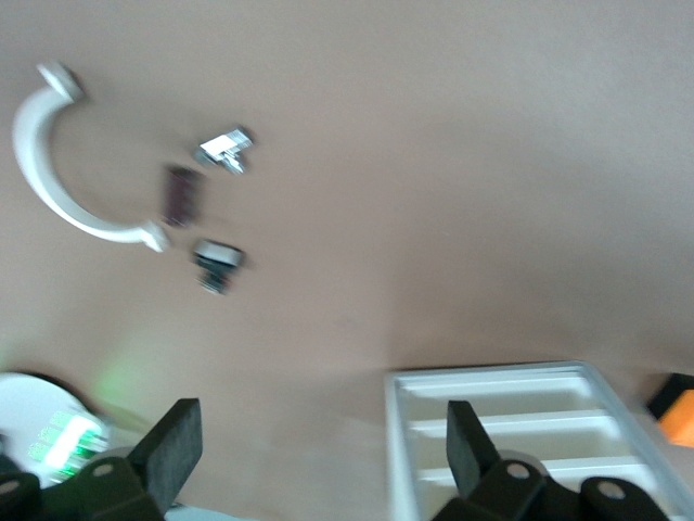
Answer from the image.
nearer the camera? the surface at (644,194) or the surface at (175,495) the surface at (175,495)
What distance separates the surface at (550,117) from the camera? 43.1 cm
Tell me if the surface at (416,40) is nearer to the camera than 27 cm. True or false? false
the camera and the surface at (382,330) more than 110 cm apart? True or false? false
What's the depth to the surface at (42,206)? 47.8 cm
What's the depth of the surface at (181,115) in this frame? 42.8 cm
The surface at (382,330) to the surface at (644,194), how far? 34.9 cm
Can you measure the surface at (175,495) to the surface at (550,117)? 45.6 cm
